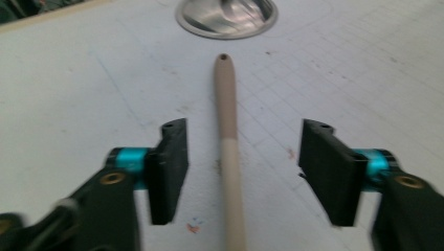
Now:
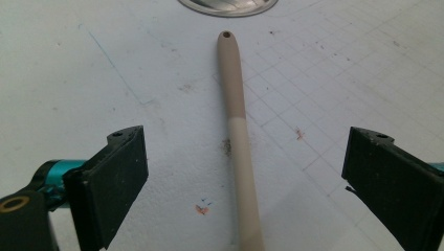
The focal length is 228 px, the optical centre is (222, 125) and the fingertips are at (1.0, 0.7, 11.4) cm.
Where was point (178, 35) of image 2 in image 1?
[179, 58]
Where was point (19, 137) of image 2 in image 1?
[31, 158]
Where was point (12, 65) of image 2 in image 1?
[28, 91]
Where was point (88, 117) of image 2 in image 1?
[93, 138]
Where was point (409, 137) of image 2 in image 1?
[405, 155]
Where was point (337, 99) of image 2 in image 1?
[331, 118]
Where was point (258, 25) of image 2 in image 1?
[255, 46]
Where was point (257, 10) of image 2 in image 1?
[255, 32]
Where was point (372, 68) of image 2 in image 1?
[367, 85]
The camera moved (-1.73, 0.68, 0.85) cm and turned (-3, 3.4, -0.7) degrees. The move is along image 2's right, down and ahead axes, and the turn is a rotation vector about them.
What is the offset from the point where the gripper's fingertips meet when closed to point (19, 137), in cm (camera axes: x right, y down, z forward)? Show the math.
Match in image 1: (31, 158)
Lens distortion: small, but the parallax is too slight for a reliable depth
Depth by eye ≈ 17.5 cm
Right of the camera = (x − centre x) × depth ÷ focal length = (19 − 222) × 17.5 ÷ 228 = -15.6 cm
Down from the camera = (y − centre y) × depth ÷ focal length = (137 − 125) × 17.5 ÷ 228 = 0.9 cm
Offset = (right, down, depth) − fingertips = (-15.6, 0.9, 17.5) − (1.0, 0.7, 11.4) = (-16.6, 0.2, 6.1) cm
If I closed now, would that point be between the fingertips? no
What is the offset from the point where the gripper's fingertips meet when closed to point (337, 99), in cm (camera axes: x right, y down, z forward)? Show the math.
Match in image 1: (331, 118)
Lens distortion: small
With the camera's turn undone = (331, 118) rotated by (3, -3.4, 0.7) degrees = (315, 108)
Disparity in x = 315 − 337 = -22 px
Pixels from centre = 315 − 222 = 93 px
Depth = (focal length × move right − pixels from centre × move ahead) ÷ disparity = (228 × (-1.73) − 93 × 0.85) ÷ (-22) = (-394.44 − 79.05) ÷ (-22) = -473.49 ÷ (-22) = 21.5 cm
Right of the camera ≈ 11.0 cm
Down from the camera ≈ -2.4 cm
Offset = (right, down, depth) − fingertips = (11.0, -2.4, 21.5) − (1.0, 0.7, 11.4) = (10.0, -3.1, 10.1) cm
If I closed now, would that point be between the fingertips? no
